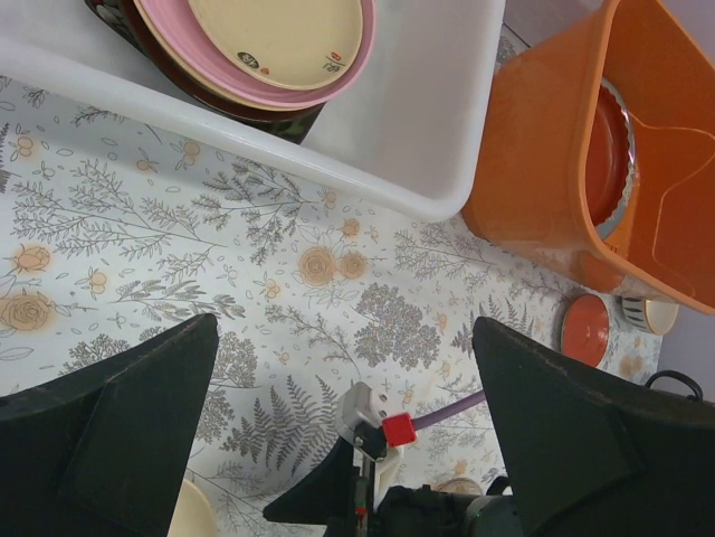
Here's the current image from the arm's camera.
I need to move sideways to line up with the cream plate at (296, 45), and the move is 44 millimetres left.
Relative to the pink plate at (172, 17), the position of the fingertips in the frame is lower.
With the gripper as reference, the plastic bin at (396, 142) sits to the right.
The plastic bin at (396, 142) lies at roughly 436 millimetres from the camera.
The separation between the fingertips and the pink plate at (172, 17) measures 280 millimetres.
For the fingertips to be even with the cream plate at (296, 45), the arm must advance 293 millimetres.
